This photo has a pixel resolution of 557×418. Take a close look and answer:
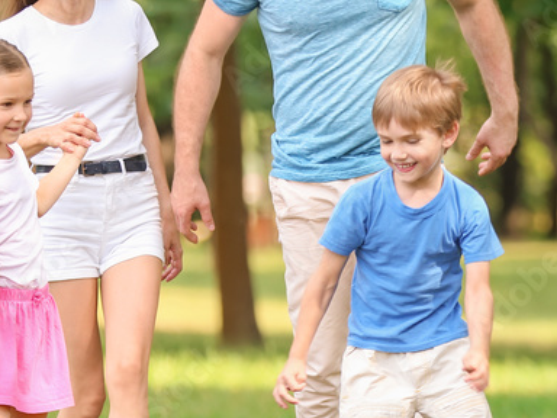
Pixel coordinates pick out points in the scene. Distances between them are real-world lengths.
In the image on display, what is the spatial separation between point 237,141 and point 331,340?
55.4 feet

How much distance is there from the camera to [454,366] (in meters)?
9.64

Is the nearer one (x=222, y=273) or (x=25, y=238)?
(x=25, y=238)

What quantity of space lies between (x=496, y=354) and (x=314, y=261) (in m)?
20.1

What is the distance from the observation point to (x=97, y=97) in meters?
10.9

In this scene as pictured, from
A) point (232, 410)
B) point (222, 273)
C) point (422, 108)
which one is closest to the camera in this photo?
point (422, 108)

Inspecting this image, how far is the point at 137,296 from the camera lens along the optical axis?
10.9 metres

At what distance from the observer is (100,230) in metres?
10.9

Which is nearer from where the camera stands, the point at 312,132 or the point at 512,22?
the point at 312,132

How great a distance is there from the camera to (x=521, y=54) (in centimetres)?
3318

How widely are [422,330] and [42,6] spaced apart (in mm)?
2118

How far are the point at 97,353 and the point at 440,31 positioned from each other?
22838 mm

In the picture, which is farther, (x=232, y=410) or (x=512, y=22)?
(x=512, y=22)

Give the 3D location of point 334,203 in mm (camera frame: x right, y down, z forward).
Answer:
(190, -17, 10718)

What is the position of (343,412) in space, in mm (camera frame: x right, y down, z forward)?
(203, 640, 9868)

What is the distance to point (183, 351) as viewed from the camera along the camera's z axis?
2866 centimetres

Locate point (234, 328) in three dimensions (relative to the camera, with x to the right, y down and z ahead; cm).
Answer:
(-41, 111, 2924)

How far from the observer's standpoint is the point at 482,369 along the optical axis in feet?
30.7

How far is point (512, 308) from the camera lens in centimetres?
4542

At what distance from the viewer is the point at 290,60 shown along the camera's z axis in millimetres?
10814

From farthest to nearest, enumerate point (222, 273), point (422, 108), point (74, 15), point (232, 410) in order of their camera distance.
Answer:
point (222, 273)
point (232, 410)
point (74, 15)
point (422, 108)

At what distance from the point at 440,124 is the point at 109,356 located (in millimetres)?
2127

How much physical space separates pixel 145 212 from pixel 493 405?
33.1 feet
